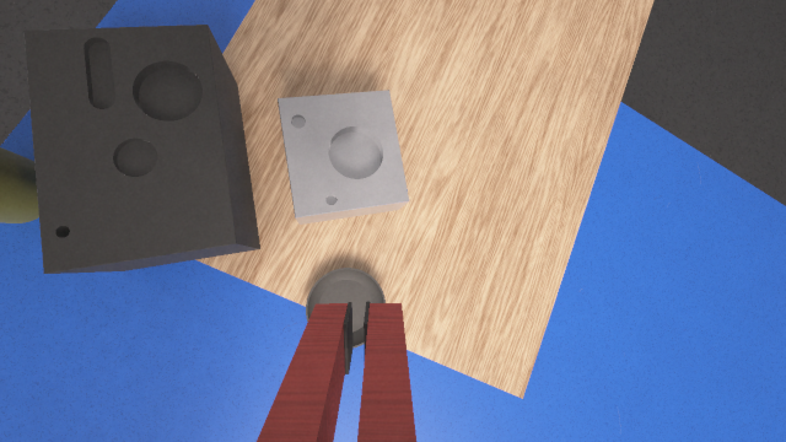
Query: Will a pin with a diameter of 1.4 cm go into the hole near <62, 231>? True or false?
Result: False
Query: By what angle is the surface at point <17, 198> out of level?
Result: 88°
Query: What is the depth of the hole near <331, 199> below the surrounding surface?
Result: 0.5 cm
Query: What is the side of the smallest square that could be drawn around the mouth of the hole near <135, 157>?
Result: 2.3 cm
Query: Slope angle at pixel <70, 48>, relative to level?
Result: 0°
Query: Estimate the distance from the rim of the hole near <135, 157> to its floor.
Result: 0.4 cm
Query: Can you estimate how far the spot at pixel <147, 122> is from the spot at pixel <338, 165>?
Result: 12.3 cm
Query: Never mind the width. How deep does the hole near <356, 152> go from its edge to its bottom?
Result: 1.2 cm
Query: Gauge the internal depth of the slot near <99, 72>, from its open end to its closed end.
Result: 0.4 cm
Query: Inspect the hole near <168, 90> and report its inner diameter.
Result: 3.9 cm
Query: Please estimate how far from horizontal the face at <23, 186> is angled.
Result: 88°
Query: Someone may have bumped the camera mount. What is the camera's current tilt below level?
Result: 77°
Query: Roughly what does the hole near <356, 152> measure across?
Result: 4.2 cm
